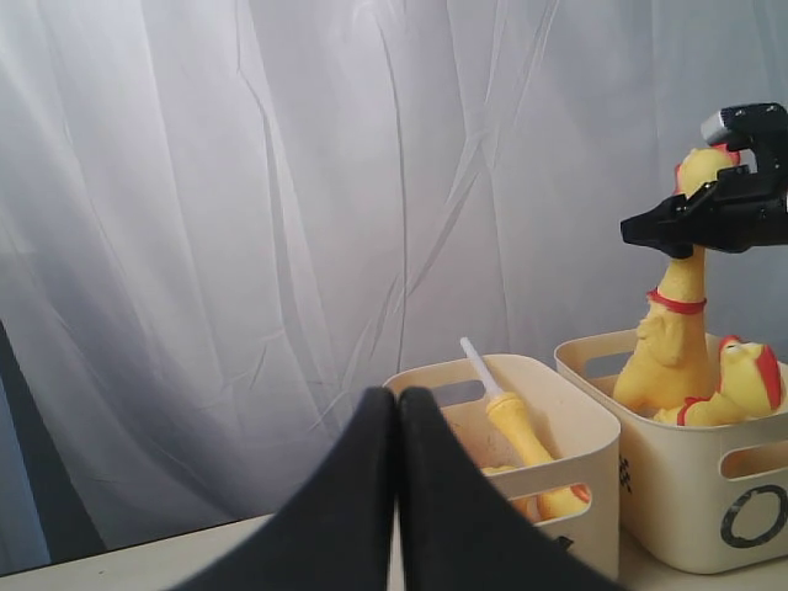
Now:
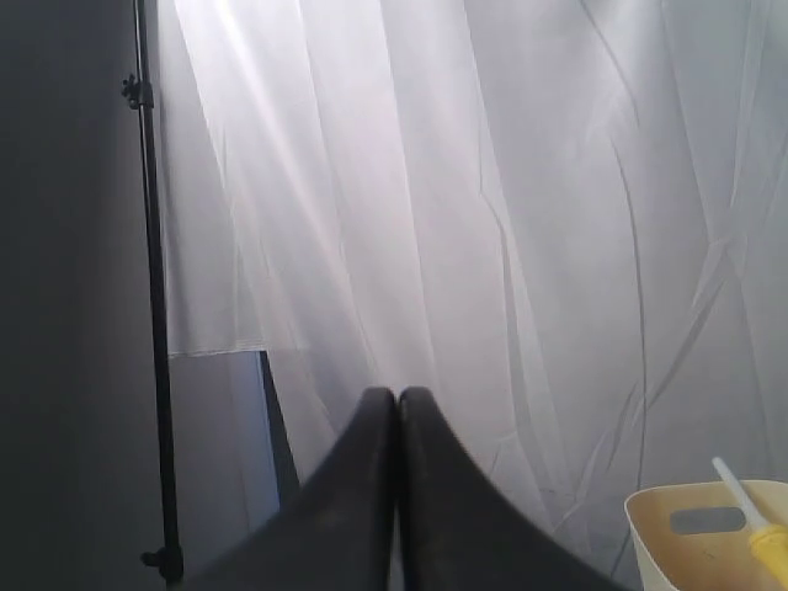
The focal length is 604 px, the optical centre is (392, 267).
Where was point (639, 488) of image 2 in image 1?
[398, 371]
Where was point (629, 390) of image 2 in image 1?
[392, 281]
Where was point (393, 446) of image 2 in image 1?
on the gripper
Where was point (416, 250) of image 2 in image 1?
[165, 134]
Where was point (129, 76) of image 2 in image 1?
out of view
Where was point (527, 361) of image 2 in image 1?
[294, 257]
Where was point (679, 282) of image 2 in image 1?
[438, 175]
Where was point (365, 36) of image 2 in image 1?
out of view
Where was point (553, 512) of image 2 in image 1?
[320, 403]
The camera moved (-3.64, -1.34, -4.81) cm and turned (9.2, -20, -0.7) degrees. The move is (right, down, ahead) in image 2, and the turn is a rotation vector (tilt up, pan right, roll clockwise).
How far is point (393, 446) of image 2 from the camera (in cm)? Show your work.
Same point in image 1: it moves with the camera, so can't triangulate
Depth ≈ 9.4 cm
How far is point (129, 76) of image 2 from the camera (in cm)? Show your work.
Same point in image 1: out of view, so can't triangulate
Depth ≈ 87.5 cm
